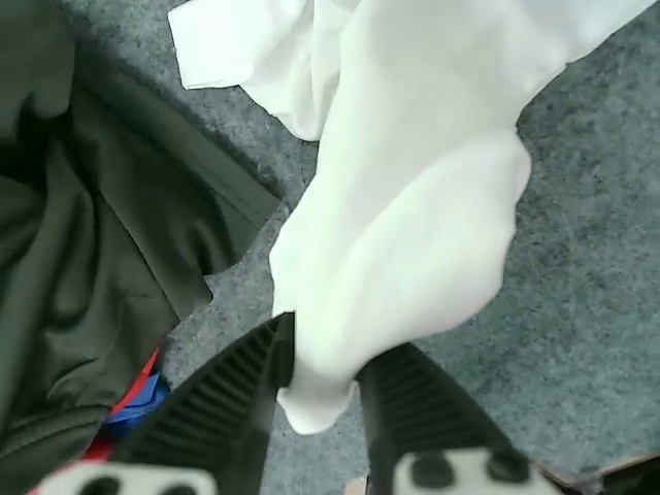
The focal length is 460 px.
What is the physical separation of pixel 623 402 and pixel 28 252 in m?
0.272

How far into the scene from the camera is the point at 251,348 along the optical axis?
0.372 feet

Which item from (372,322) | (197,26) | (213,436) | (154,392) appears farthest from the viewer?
(154,392)

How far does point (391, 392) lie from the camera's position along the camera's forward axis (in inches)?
4.02

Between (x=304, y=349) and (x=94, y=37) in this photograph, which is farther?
(x=94, y=37)

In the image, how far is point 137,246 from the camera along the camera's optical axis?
0.585 feet

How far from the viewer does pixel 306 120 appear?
0.209 m

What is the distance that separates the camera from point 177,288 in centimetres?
18.9

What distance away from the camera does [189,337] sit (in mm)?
246

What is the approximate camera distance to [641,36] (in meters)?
0.197

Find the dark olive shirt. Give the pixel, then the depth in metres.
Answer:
(102, 237), 0.170 metres

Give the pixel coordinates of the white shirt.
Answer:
(414, 187)

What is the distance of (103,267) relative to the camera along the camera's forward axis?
6.69 inches

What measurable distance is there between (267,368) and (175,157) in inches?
5.52

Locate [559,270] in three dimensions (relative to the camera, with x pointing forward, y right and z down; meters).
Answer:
(0.222, 0.110, 0.011)

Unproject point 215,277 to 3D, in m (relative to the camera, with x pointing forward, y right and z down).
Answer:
(0.236, -0.057, 0.015)

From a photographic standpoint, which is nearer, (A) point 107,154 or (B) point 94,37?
(A) point 107,154

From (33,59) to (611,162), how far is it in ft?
0.801

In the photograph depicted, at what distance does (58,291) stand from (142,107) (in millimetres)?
95
